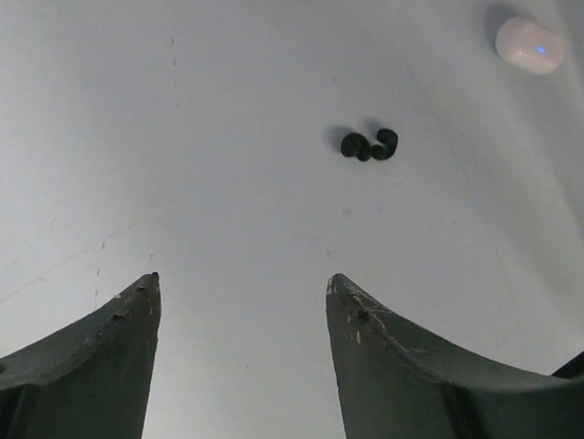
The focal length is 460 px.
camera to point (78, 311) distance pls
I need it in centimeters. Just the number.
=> 30.9
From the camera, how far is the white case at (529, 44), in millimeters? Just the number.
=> 419
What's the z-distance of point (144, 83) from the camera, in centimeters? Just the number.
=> 32.3
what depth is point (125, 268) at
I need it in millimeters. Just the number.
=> 320
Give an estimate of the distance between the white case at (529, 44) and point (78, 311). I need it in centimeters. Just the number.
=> 43.4
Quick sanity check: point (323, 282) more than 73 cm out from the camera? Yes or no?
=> No
